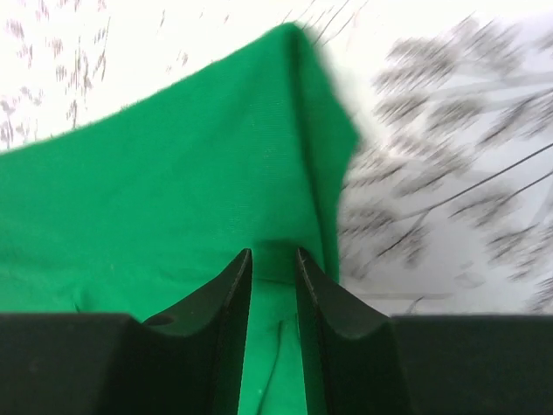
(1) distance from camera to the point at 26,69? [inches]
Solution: Roughly 8.4 in.
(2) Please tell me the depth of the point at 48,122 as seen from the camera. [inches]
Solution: Roughly 8.6 in.
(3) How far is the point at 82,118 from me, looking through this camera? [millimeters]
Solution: Roughly 201 mm.
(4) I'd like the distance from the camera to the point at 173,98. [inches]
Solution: Roughly 6.4 in.
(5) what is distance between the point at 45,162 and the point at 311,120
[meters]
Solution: Roughly 0.196 m.
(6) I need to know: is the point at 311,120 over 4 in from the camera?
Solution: Yep.
